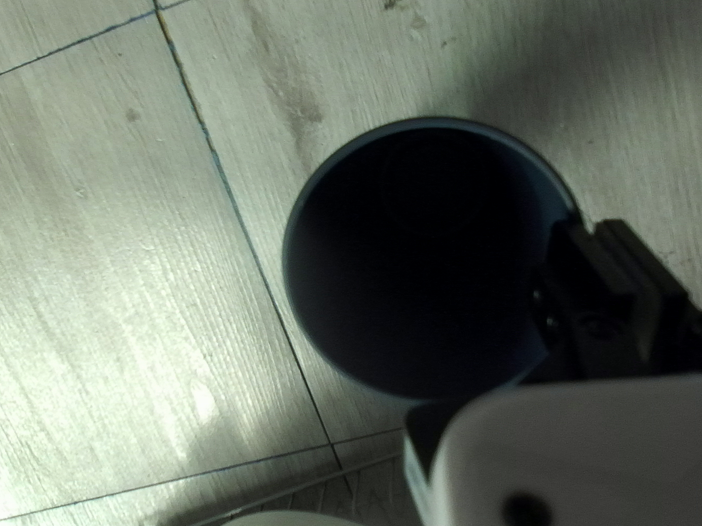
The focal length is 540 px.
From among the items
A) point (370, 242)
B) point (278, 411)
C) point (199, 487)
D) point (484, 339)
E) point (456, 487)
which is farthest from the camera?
point (199, 487)

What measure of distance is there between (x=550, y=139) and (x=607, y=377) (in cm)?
24.2

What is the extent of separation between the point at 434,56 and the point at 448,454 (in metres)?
0.273

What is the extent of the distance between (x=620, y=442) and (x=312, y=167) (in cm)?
28.1

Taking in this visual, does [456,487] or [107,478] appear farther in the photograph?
[107,478]

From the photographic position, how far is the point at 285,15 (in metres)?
0.310

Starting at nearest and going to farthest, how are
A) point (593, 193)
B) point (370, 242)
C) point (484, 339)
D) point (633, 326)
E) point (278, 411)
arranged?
point (633, 326) < point (484, 339) < point (370, 242) < point (593, 193) < point (278, 411)

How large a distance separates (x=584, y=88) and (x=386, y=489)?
0.303m

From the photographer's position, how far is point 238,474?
0.417m

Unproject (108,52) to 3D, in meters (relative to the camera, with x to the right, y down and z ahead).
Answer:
(-0.143, -0.124, 0.325)

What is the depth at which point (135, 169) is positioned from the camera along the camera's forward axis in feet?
1.138

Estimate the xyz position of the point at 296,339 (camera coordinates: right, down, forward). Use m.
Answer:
(-0.037, 0.052, 0.375)

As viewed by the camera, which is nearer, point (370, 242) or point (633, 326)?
point (633, 326)

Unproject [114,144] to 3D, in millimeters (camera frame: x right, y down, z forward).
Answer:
(-146, -74, 343)

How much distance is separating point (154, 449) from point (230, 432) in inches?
2.51

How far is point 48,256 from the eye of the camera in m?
0.376

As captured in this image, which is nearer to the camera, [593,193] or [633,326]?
[633,326]

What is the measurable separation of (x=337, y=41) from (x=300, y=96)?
38mm

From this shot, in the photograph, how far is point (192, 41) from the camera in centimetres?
32.0

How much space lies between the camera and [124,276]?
0.374m

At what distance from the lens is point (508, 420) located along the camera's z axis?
7.9cm

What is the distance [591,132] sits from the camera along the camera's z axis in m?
0.309

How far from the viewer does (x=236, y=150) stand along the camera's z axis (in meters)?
0.338
